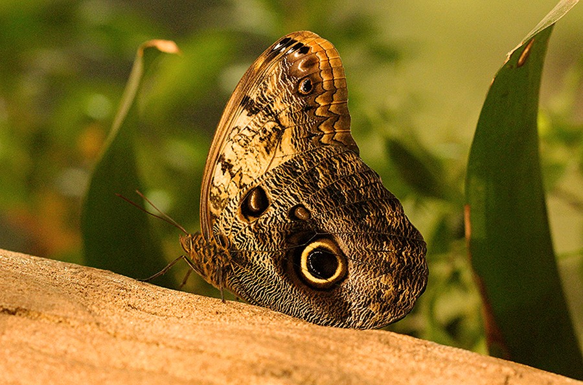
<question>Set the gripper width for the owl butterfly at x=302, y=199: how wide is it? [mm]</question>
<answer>64 millimetres</answer>
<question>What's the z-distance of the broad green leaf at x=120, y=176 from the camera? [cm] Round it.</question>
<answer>30 centimetres</answer>
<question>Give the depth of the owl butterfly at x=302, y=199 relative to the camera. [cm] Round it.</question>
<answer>27 centimetres</answer>
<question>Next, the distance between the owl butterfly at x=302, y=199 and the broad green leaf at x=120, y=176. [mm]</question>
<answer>73 millimetres</answer>
